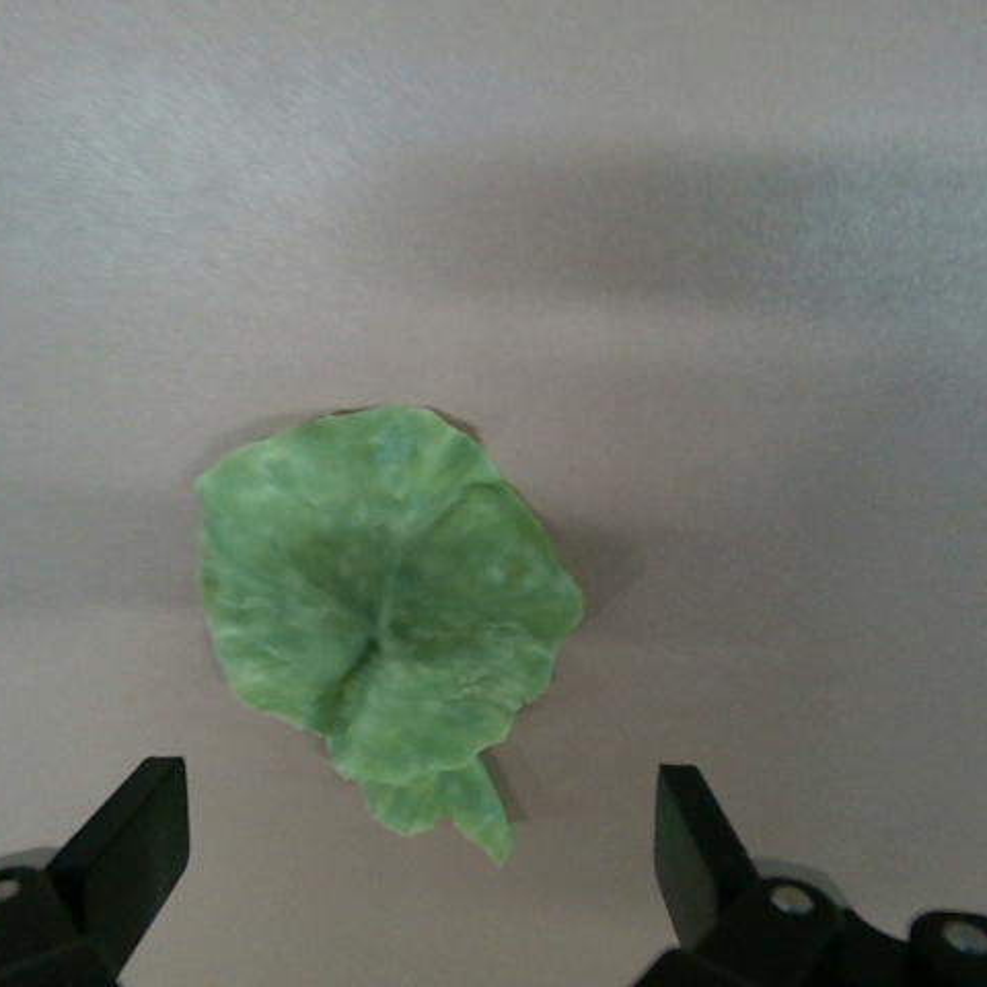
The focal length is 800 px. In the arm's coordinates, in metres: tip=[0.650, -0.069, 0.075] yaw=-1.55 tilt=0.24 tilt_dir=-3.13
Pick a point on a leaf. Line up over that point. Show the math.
Leaf: pixel (391, 601)
Where the gripper would land: (437, 640)
Error right in the picture ≈ -0.014 m
Error up in the picture ≈ 0.012 m
Picture right, in the arm's axes = (cos(yaw), sin(yaw)) = (cos(-1.55), sin(-1.55)) = (0.021, -1.000)
Picture up, in the arm's axes = (-sin(yaw), cos(yaw)) = (1.000, 0.021)
Move = error right · picture right + error up · picture up = -0.014 · (0.021, -1.000) + 0.012 · (1.000, 0.021) = (0.012, 0.014) m
Goal = tip + move = (0.650, -0.069) + (0.012, 0.014) = (0.662, -0.055) m
Distance to move = √(0.012² + 0.014²) = 0.018 m
Lined up before moving (within 0.02 m)? 0.018 < 0.02, so yes
